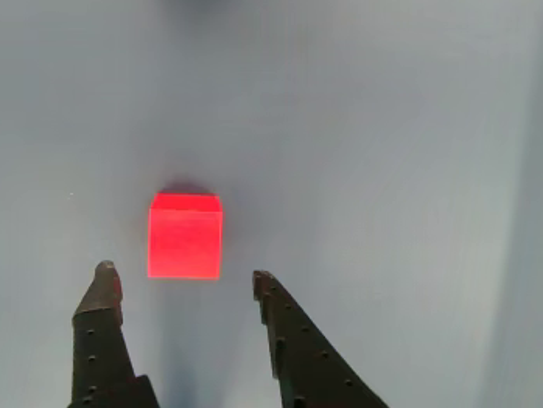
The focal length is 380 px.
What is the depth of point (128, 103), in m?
0.18
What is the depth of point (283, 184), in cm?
19.4
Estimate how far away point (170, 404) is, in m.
0.21
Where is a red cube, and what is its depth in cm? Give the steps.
Position in the image: (185, 239)
Opposite edges: (148, 233), (221, 233)
Apparent size = 221 - 148 = 73 px
True size ~ 3.1 cm
Depth = focal length * true size / apparent size = 380 * 3.1 / 73 = 16.1 cm
